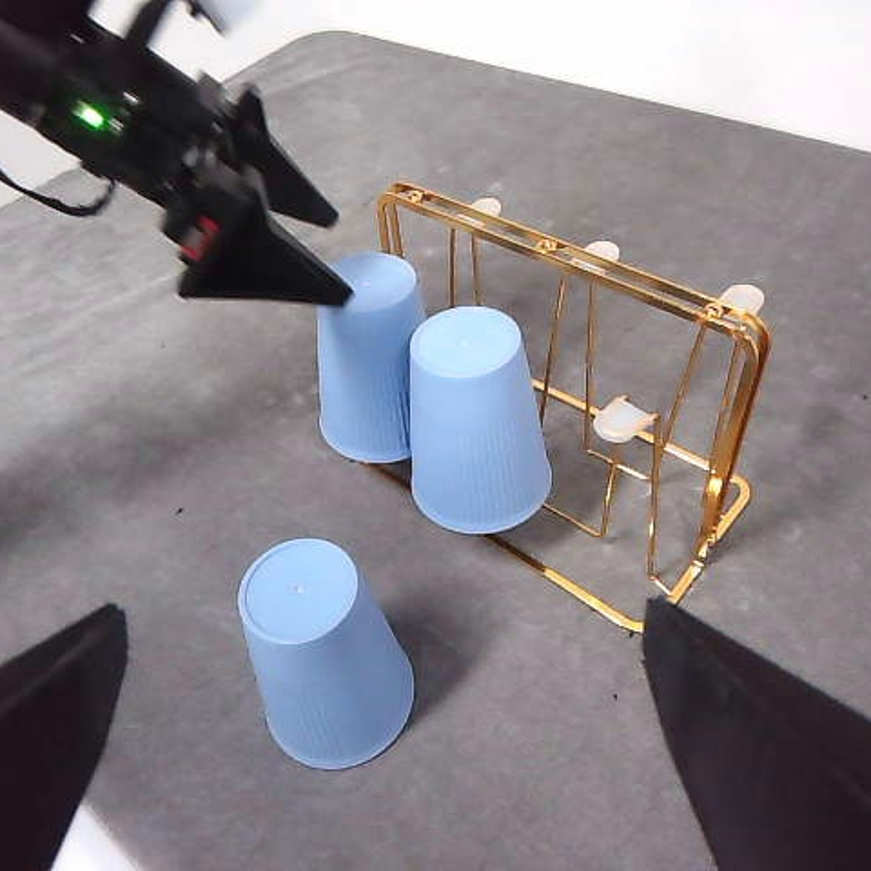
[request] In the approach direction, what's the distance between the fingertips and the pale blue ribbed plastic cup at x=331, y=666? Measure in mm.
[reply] 199 millimetres
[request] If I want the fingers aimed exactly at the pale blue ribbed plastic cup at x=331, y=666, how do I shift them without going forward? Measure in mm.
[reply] left 24 millimetres / down 158 millimetres
